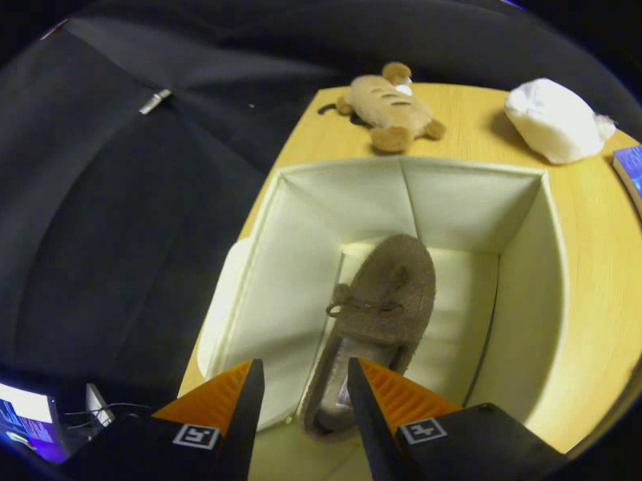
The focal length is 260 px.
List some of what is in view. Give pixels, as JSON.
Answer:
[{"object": "wooden table", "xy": [603, 282]}]

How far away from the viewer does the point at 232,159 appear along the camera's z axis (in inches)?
29.77

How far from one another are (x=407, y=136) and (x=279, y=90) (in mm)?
496

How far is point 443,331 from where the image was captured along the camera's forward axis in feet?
0.740

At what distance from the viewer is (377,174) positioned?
6.29 inches

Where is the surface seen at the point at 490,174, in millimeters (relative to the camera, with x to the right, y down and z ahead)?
(94, -44, 121)

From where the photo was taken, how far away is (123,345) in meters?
0.558

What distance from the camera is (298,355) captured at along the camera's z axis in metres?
0.217

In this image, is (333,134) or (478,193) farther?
(333,134)

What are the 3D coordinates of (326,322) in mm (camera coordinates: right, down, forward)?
(6, 96, 255)

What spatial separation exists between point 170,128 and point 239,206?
362 millimetres

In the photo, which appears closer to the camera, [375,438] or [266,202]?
[375,438]

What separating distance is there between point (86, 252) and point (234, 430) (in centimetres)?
69.9

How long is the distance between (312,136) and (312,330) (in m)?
0.396

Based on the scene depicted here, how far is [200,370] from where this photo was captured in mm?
335

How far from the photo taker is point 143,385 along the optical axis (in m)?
0.589

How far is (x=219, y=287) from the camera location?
36.9 centimetres
